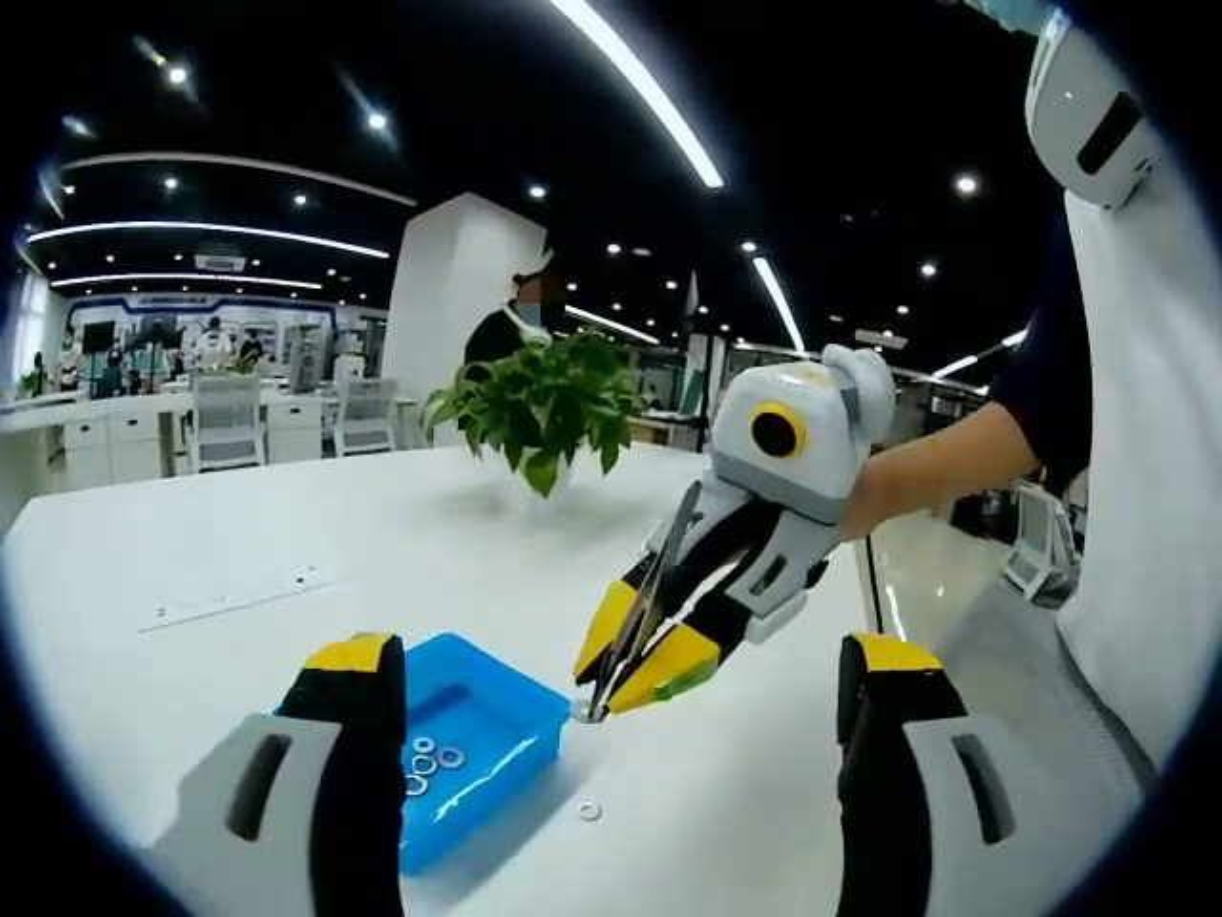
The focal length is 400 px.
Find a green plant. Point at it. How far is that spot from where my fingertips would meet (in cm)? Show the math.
Where the fingertips would meet: pixel (630, 649), depth ≈ 11.6 cm
Green plant: pixel (562, 396), depth ≈ 63.0 cm
Ahead = object depth - fingertip depth = 63.0 - 11.6 = 51.4 cm
Right of the fingertips ≈ -9.4 cm
Down from the fingertips ≈ -15.9 cm
Distance = sqrt(ahead^2 + right^2 + down^2) = sqrt(51.4^2 + (-9.4)^2 + (-15.9)^2) = 54.6 cm
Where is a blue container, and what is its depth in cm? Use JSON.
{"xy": [472, 705], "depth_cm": 25.8}
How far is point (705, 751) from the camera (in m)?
0.242
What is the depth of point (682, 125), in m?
1.652
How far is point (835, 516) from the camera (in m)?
0.172
